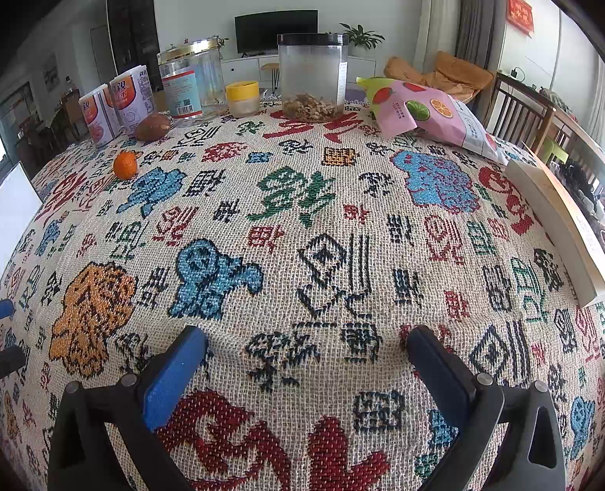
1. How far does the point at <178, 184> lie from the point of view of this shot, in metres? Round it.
About 0.19 m
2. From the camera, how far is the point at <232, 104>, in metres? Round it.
About 0.27 m
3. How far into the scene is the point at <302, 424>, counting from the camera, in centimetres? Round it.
About 8 cm
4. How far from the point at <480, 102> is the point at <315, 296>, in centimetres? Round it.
About 232 cm
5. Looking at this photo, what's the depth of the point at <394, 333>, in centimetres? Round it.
About 11 cm
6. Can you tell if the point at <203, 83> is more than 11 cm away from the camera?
Yes
